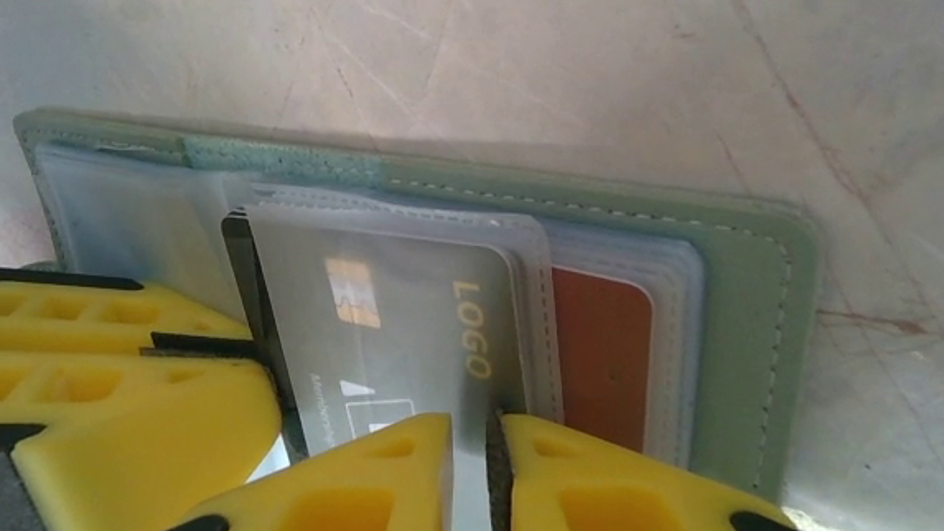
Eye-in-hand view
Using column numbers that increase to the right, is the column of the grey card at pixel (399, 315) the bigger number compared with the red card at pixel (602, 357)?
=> no
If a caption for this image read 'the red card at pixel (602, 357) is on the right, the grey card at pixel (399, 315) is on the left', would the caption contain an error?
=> no
